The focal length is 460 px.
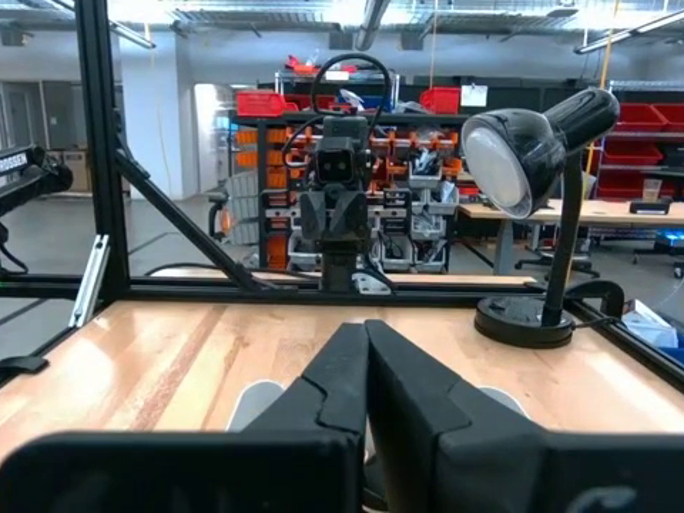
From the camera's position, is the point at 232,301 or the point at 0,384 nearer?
the point at 0,384

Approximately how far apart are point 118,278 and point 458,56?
15.499 ft

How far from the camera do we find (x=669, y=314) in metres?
2.806

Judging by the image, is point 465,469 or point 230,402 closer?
point 465,469

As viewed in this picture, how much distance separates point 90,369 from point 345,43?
4988 mm

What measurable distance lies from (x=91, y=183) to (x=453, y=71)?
183.30 inches

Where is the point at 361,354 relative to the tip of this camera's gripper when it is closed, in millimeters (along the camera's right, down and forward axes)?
(-1, -1, -26)

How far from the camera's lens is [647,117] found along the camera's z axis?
3578 mm

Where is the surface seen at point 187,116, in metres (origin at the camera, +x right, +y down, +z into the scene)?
(-1.676, -1.517, 4.891)

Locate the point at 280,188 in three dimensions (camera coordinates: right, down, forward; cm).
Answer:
(-34.5, -37.2, 252.6)

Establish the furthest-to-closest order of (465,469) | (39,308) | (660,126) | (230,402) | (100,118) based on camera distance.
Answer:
(660,126) → (39,308) → (100,118) → (230,402) → (465,469)

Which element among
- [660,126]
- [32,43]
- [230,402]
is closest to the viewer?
[230,402]

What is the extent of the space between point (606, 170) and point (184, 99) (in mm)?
4031

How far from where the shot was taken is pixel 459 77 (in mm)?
4637

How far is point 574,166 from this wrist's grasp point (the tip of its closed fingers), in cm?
51.4

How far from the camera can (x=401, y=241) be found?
2.301 meters

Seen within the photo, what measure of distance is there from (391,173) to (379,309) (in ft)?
5.242

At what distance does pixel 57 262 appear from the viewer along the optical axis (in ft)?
10.452

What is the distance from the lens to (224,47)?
4.780 meters

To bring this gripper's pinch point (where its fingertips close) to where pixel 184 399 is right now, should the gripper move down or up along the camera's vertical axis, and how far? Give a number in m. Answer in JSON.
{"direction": "down", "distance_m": 0.123}

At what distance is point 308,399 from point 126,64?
5.531 m

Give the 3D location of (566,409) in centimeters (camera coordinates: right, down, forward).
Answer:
(22.0, 15.1, 46.2)

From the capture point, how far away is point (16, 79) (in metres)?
4.587

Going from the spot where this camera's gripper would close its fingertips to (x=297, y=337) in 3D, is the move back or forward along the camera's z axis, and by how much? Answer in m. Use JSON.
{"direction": "forward", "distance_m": 0.492}

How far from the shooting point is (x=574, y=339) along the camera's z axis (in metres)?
0.627

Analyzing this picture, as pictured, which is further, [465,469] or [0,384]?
[0,384]

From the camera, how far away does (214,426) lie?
1.338ft
